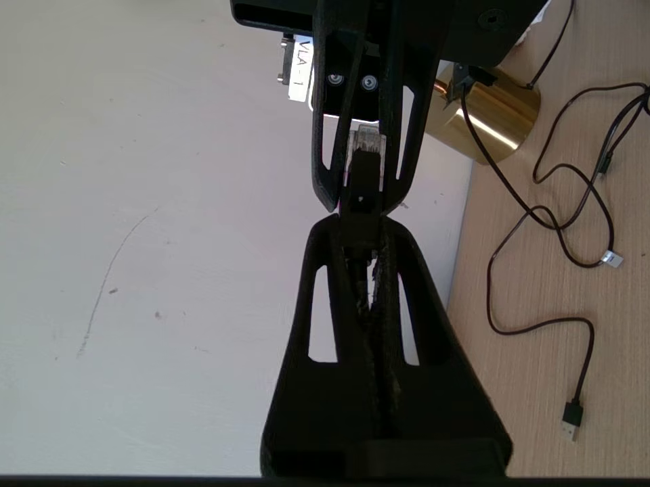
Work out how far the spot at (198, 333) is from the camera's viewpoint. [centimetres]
45.5 centimetres.
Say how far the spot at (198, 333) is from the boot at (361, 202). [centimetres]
37.2 centimetres.
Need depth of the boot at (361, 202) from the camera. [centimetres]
12.8 centimetres.
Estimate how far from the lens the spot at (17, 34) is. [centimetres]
46.8 centimetres.
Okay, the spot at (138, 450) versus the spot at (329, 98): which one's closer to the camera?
The spot at (329, 98).
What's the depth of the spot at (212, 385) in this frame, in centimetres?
44.6 centimetres.
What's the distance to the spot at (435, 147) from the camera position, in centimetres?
65.1 centimetres.
